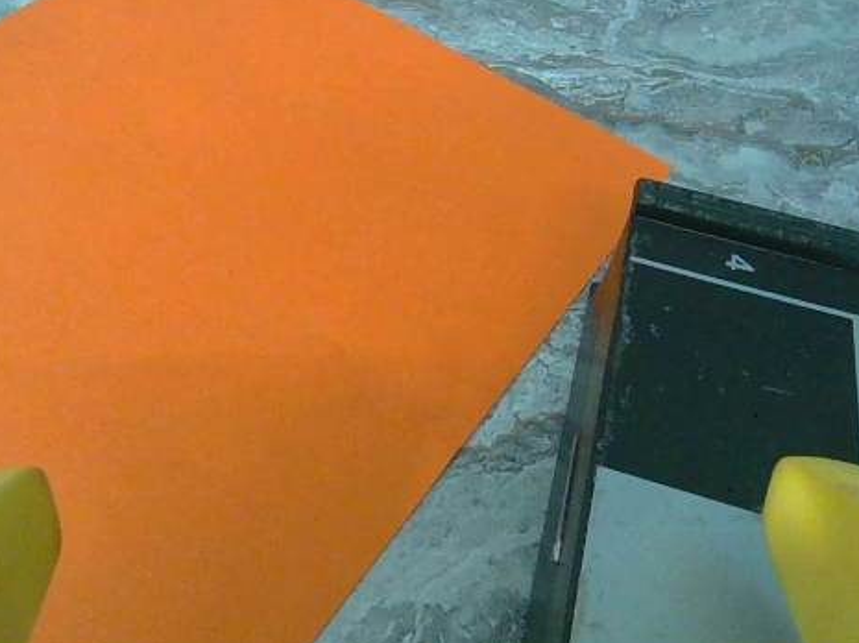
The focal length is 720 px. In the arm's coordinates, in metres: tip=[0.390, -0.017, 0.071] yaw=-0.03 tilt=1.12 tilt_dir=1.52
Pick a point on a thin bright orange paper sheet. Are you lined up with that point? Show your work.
Thin bright orange paper sheet: at (200, 242)
Where the gripper would land if it went straight down: (404, 595)
Gap right in the image ≈ -0.050 m
Gap up in the image ≈ 0.081 m
Image right, in the arm's axes = (cos(yaw), sin(yaw)) = (cos(-0.03), sin(-0.03)) = (1.000, -0.030)
Image up, in the arm's axes = (-sin(yaw), cos(yaw)) = (0.030, 1.000)
Move = gap right × image right + gap up × image up = -0.050 × (1.000, -0.030) + 0.081 × (0.030, 1.000) = (-0.048, 0.083) m
Target = tip + move = (0.390, -0.017) + (-0.048, 0.083) = (0.342, 0.066) m
Length of the move = √((-0.048)² + 0.083²) = 0.096 m
Lined up (within 0.02 m)? 0.096 ≥ 0.02, so no
